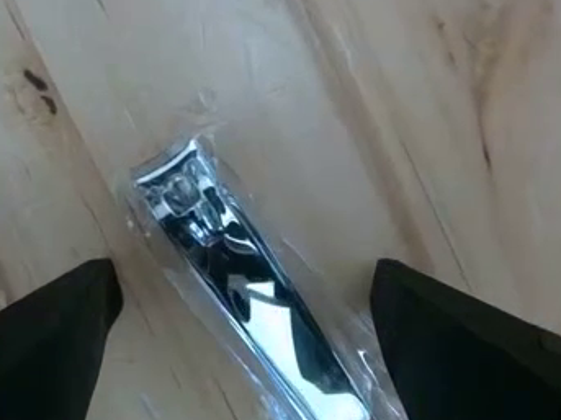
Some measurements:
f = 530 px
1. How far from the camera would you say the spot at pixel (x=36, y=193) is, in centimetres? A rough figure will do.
It's roughly 10 cm from the lens.
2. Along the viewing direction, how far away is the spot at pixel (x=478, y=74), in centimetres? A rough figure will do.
Approximately 11 cm.
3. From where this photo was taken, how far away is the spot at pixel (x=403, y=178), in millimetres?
Close to 110 mm.
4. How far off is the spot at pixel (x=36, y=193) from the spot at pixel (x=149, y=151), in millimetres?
24 mm
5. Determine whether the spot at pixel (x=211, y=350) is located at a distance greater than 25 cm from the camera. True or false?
False
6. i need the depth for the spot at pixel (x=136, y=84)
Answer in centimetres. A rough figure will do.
10 cm.
